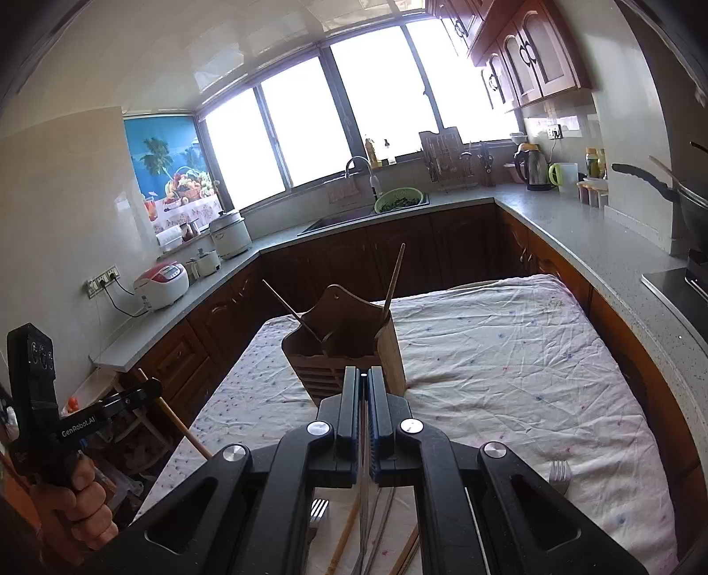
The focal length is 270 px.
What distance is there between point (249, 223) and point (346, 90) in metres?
1.404

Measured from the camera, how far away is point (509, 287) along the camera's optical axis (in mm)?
552

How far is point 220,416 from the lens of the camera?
457mm

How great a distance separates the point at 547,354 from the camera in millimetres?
359

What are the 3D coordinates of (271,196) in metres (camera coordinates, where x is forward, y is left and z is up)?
(2.170, 0.770, 0.937)

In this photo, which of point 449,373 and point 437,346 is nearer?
point 449,373

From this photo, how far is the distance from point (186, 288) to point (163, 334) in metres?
0.411

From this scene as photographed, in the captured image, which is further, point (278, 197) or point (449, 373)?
point (278, 197)

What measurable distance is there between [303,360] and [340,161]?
199.8 cm

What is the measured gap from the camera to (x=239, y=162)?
2.082 meters

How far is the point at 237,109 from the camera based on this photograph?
181.1 centimetres

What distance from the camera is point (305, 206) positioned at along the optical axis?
2.009 metres

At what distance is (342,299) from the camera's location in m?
0.374

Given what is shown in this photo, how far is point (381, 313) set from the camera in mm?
359

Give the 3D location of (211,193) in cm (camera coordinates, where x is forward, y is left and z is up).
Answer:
(209.2, 136.7, 101.4)

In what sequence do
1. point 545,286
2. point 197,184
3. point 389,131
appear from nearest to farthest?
point 545,286 < point 389,131 < point 197,184

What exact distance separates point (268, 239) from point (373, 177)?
0.899 meters
